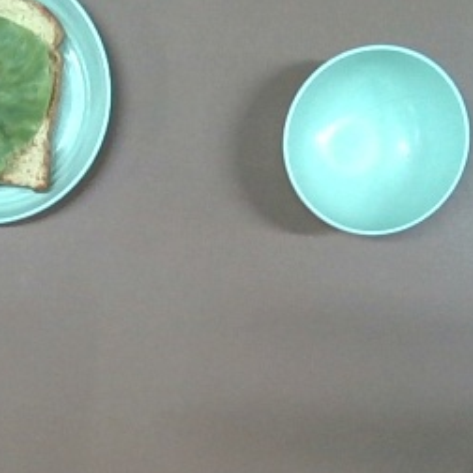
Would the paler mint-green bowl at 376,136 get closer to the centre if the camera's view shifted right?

yes

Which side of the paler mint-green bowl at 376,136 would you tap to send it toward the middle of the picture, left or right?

right

